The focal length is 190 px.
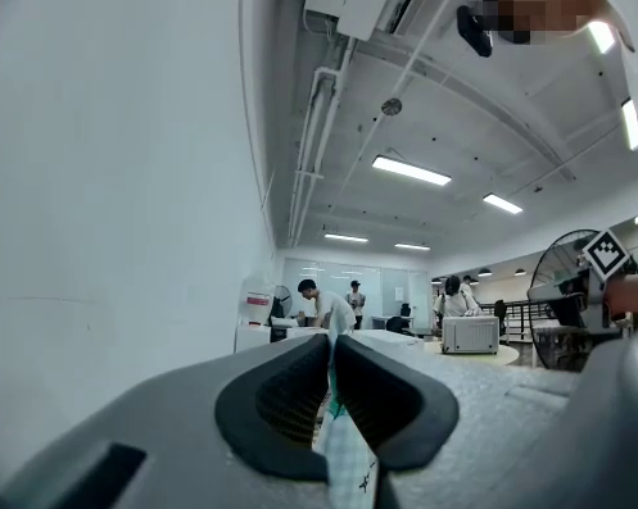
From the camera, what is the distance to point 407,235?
5.726m

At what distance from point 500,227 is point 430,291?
2.789 meters

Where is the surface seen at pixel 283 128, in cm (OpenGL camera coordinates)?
(-52.0, 173.3, -234.6)

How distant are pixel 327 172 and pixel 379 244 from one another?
2.848 metres

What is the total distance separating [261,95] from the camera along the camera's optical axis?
4.085 feet

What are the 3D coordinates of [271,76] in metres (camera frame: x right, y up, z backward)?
(-0.483, 1.684, -1.388)

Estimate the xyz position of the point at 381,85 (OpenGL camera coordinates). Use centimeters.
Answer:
(76.9, 213.0, -183.4)

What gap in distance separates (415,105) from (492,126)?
136.8cm

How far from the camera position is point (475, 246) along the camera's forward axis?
178.84 inches

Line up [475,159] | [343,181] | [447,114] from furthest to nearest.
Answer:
[343,181] > [475,159] > [447,114]

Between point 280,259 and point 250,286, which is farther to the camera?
point 280,259

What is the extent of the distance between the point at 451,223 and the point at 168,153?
22.217 ft

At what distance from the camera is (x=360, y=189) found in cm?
439.3

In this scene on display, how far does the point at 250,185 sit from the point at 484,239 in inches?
234.40

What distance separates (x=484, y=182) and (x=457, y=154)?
1.290m

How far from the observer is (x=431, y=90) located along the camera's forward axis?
68.63 inches

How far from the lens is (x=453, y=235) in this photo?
5.179 meters

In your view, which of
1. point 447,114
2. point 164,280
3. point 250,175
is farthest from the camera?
point 447,114

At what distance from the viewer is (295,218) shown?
395.2 centimetres

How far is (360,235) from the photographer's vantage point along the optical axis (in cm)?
572.7

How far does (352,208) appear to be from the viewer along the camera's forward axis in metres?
5.445

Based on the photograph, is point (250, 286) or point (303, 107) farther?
point (303, 107)
